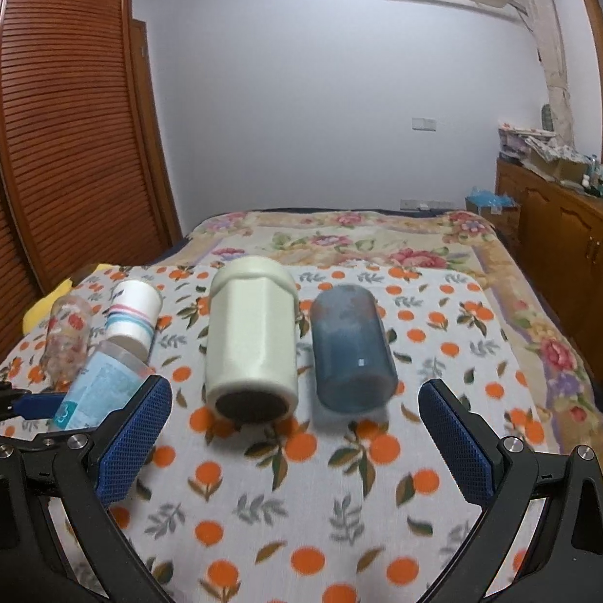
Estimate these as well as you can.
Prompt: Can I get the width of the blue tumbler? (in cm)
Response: 5.9

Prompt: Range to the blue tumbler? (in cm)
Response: 20.3

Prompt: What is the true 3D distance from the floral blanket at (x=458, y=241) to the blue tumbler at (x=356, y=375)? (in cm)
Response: 108.9

